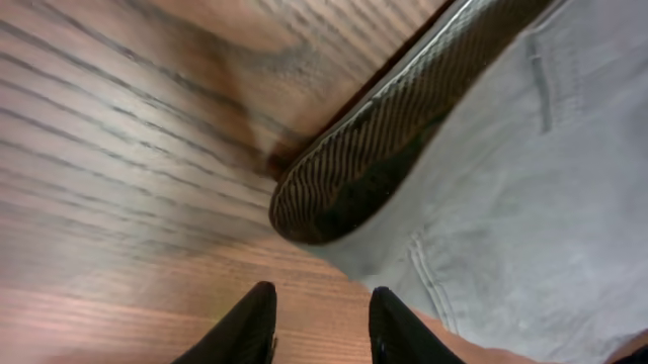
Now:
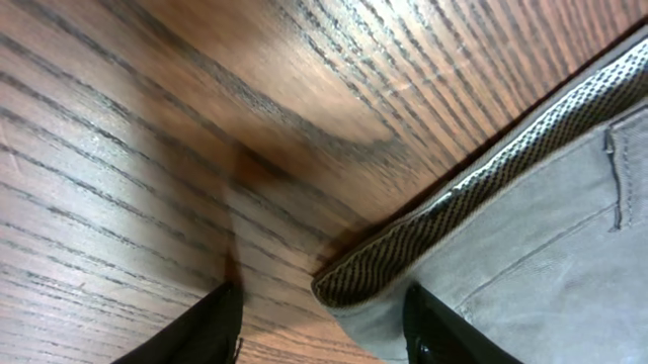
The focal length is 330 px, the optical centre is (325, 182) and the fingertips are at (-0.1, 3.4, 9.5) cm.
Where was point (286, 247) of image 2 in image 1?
[220, 162]
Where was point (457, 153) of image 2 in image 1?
[375, 56]
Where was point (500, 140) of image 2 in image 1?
[418, 41]
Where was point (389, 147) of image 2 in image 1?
[300, 54]
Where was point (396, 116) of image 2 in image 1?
[301, 20]
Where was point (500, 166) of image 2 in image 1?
[418, 71]
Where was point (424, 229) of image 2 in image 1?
[351, 139]
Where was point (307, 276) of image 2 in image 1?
[250, 190]
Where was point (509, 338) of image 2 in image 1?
[455, 245]
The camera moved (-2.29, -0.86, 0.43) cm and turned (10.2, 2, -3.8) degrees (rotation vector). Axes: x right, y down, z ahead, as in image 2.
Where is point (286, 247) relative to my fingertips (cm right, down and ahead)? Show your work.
Same point in image 1: (220, 162)
Lens distortion: small
Corrected for the turn = (220, 162) rotated by (-10.2, -2, 3.8) degrees = (206, 214)
Parallax in x = 206 - 286 = -80 px
Pixels from centre = 206 - 325 = -119 px
Depth = (focal length × move right - pixels from centre × move ahead) / parallax = (330 × (-2.29) - (-119) × 0.43) / (-80) = (-755.7 - (-51.17)) / (-80) = -704.53 / (-80) = 8.8 cm
Right of the camera = (x - centre x) × depth / focal length = (286 - 325) × 8.8 / 330 = -1.0 cm
Down from the camera = (y - centre y) × depth / focal length = (247 - 182) × 8.8 / 330 = 1.7 cm
From the fingertips = (right, down, depth) - fingertips = (-1.0, 1.7, 8.8) - (-0.1, 3.4, 9.5) = (-0.9, -1.7, -0.7) cm
If I closed now, would that point be between the fingertips? maybe
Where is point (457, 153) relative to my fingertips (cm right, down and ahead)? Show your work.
Same point in image 1: (375, 56)
Lens distortion: small
Corrected for the turn = (375, 56) rotated by (-10.2, -2, 3.8) degrees = (367, 123)
Parallax in x = 367 - 457 = -90 px
Pixels from centre = 367 - 325 = 42 px
Depth = (focal length × move right - pixels from centre × move ahead) / parallax = (330 × (-2.29) - 42 × 0.43) / (-90) = (-755.7 - 18.06) / (-90) = -773.76 / (-90) = 8.6 cm
Right of the camera = (x - centre x) × depth / focal length = (457 - 325) × 8.6 / 330 = 3.4 cm
Down from the camera = (y - centre y) × depth / focal length = (153 - 182) × 8.6 / 330 = -0.8 cm
From the fingertips = (right, down, depth) - fingertips = (3.4, -0.8, 8.6) - (-0.1, 3.4, 9.5) = (3.5, -4.2, -0.9) cm
If I closed now, would that point be between the fingertips? no
